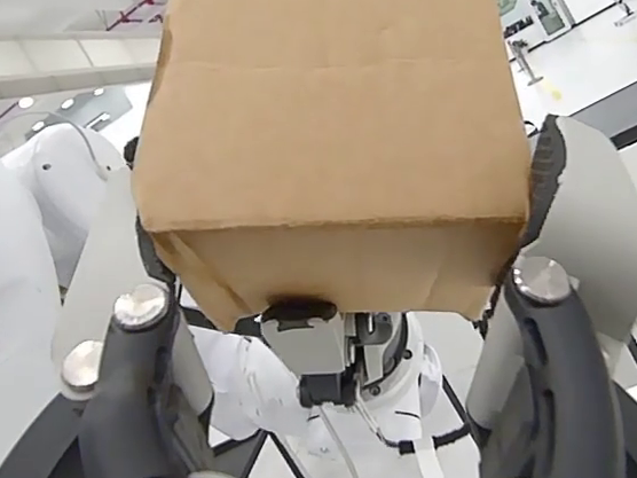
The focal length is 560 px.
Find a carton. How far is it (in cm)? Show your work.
Location: (335, 117)
Endpoints: (141, 145), (525, 130)
Size in pixels = √((525 − 141)² + (145 − 130)²) = 384 px
True size ≈ 7.2 cm
Distance from the camera = focal length × true size ÷ size in pixels = 560 × 7.2 ÷ 384 = 10.5 cm
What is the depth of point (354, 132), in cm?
10.6
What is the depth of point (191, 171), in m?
0.10
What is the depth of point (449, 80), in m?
0.11
